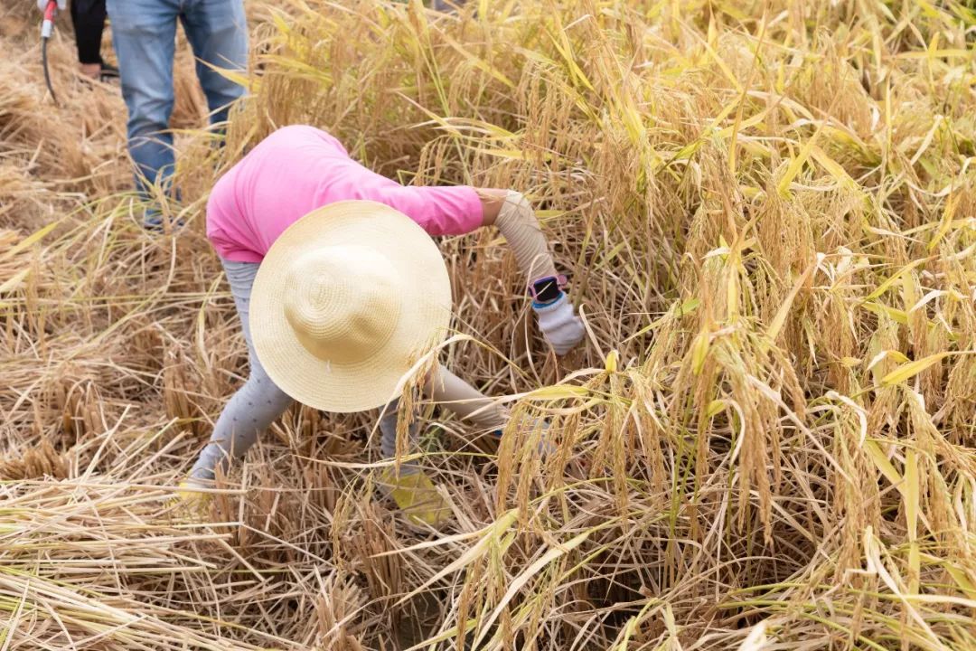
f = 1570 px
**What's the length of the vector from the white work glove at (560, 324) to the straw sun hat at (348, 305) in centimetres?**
Around 48 centimetres

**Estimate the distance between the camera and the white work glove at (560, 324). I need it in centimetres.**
Around 323 centimetres

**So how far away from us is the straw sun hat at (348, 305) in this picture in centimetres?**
Around 300 centimetres

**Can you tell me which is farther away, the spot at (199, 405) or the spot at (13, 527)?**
The spot at (199, 405)

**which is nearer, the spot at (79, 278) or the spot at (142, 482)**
The spot at (142, 482)

